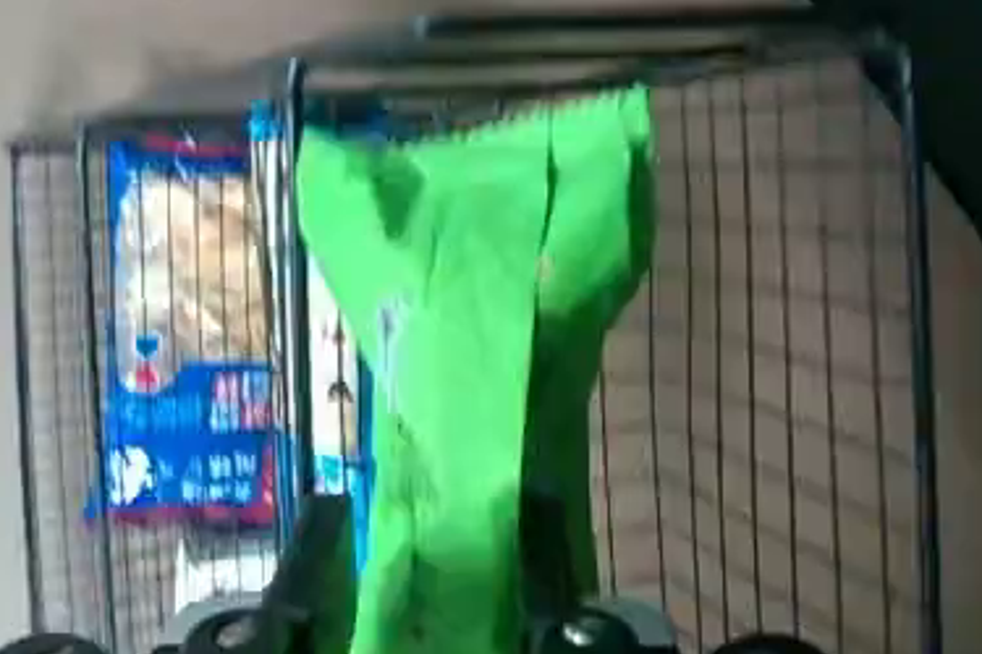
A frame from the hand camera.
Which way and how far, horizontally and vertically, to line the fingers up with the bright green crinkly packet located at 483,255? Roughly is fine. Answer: 0.01 m right, 0.04 m up.
